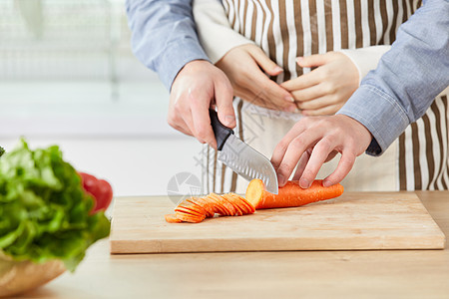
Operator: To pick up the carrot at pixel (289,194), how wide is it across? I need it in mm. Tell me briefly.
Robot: Something like 33 millimetres.
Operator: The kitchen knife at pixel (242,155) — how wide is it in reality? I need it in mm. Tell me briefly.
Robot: 37 millimetres
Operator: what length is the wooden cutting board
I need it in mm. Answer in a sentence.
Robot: It comes to about 373 millimetres.
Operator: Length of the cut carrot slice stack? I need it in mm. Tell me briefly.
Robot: Roughly 104 millimetres at its longest.
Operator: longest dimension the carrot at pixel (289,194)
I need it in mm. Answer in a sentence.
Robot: I'd guess 122 millimetres.
